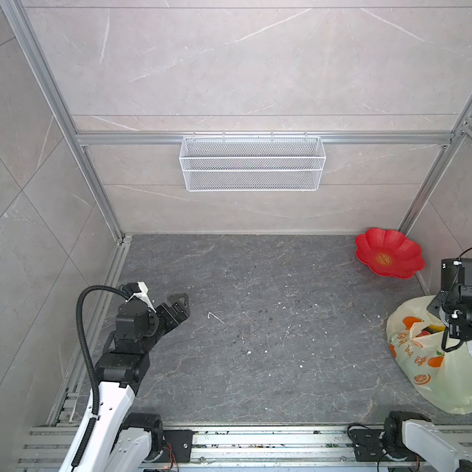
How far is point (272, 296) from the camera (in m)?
1.043
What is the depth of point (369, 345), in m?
0.929
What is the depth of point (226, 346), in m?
0.924
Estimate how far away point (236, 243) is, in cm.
120.7
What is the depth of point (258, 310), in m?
1.003
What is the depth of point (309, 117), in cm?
90.0
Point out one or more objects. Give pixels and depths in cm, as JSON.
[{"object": "red flower-shaped plastic bowl", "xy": [387, 252], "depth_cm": 116.8}, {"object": "white wire mesh basket", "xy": [270, 167], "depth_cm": 95.7}]
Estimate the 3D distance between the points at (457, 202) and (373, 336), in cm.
51.7
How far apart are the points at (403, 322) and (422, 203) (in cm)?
51.8
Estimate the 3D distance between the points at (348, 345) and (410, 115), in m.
0.728
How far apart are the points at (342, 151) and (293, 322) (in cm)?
59.5
